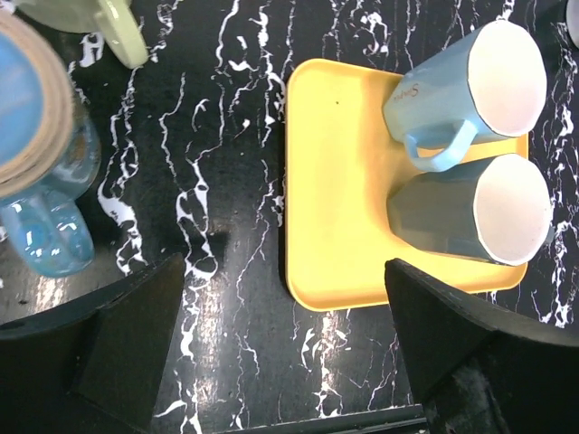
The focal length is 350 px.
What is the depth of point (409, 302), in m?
0.121
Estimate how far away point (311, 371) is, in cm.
31.9
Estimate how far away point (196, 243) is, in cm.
27.9
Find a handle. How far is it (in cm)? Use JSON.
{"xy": [449, 157], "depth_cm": 25.0}
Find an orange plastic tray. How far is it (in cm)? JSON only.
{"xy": [345, 162], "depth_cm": 32.7}
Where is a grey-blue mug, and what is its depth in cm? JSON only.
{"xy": [49, 149], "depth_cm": 14.8}
